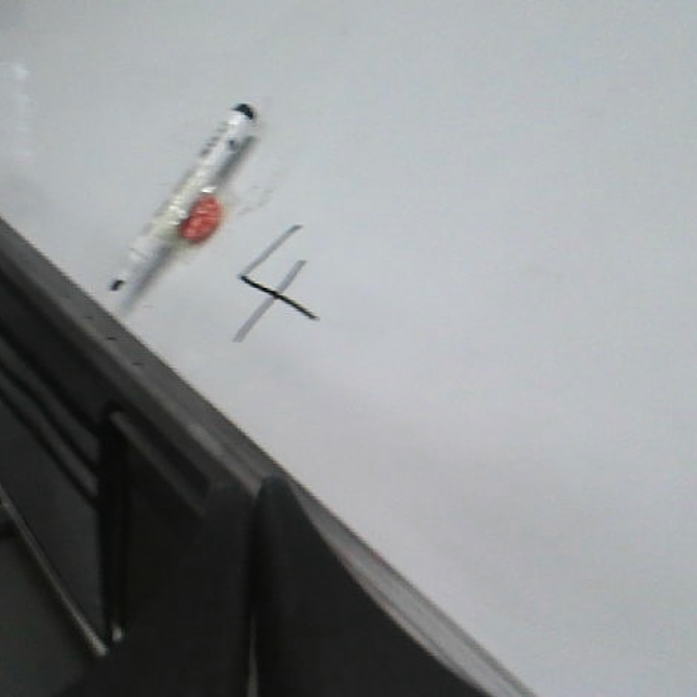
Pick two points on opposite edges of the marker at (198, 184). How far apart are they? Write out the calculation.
Actual size ≈ 12.9 cm
Endpoints: (125, 284), (253, 111)
Size in pixels = √((253 - 125)² + (284 - 111)²) = 215 px
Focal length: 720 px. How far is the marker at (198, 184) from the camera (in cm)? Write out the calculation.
Depth = focal length · actual size / size in pixels = 720 · 12.9 / 215 = 43.2 cm
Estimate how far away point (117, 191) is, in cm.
48.1
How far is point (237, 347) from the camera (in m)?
0.37
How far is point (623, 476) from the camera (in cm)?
25.2
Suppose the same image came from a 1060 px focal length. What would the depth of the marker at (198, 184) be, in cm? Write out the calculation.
Depth = focal length · actual size / size in pixels = 1060 · 12.9 / 215 = 63.6 cm
